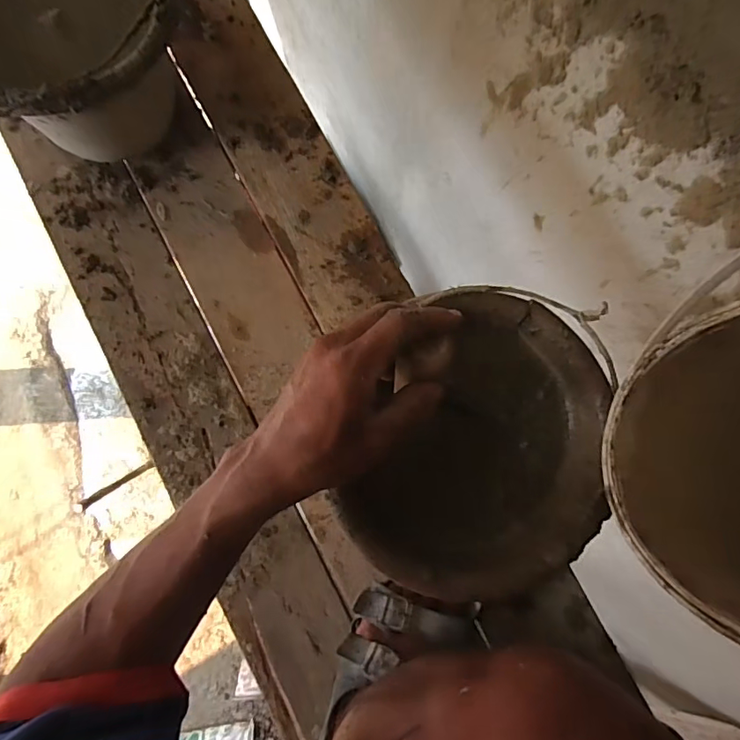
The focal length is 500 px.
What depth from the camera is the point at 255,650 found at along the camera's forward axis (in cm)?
52.9

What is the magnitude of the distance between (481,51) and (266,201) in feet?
1.545

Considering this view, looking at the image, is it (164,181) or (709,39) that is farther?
(164,181)

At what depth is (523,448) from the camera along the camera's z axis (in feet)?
1.487

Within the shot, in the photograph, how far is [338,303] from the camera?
23.08 inches

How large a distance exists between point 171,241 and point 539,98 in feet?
1.825

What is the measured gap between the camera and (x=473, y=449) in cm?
45.7

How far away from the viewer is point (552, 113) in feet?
2.355

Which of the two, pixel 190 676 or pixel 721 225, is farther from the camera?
pixel 190 676

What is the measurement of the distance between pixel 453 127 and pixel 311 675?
0.986 meters

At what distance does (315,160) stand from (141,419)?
371 mm

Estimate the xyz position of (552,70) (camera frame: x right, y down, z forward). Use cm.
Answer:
(24.3, -40.1, 67.0)

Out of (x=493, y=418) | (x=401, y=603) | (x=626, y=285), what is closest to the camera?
(x=493, y=418)

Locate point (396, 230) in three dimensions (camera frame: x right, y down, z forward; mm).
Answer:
(91, -490, 1745)

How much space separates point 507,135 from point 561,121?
0.495 feet

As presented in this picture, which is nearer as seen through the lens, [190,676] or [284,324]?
[284,324]

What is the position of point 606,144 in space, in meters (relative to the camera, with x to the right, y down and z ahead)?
(0.309, -0.295, 0.657)

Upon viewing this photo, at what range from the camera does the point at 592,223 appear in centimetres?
77.2

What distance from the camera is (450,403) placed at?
0.457 meters

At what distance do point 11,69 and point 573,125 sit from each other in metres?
0.669

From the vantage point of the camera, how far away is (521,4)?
2.159 ft

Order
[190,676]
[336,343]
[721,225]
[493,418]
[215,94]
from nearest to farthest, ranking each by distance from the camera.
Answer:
[336,343] < [493,418] < [721,225] < [215,94] < [190,676]

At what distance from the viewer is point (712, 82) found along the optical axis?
48.8cm
